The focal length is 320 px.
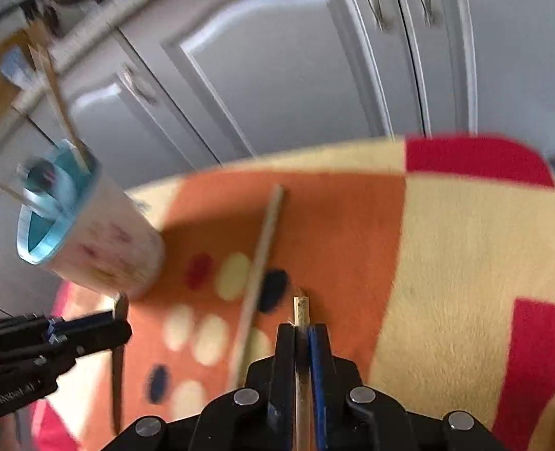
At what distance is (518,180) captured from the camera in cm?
19.4

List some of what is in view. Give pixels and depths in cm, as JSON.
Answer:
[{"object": "chopstick", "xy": [303, 429], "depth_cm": 10.4}]

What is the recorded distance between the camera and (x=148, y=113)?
1.984ft

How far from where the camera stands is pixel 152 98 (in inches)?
22.30

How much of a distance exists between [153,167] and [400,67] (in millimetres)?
615

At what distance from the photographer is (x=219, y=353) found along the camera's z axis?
8.75 inches

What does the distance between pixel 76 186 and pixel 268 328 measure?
0.253m

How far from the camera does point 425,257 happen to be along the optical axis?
19.8 centimetres

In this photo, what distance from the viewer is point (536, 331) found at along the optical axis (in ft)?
0.438

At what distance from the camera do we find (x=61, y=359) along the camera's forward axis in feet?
0.436

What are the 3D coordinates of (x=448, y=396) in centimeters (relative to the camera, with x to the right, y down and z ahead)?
(9.7, 9.6, 14.1)

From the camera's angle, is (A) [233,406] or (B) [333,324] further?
(B) [333,324]

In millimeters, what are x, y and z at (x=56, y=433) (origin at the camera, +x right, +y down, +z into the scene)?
(-267, 232, 240)

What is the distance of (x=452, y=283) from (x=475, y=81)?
413mm

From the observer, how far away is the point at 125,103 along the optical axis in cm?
58.5

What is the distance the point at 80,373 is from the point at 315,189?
0.320m

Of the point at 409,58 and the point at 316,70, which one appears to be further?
the point at 316,70

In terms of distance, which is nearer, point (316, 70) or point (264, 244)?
point (264, 244)
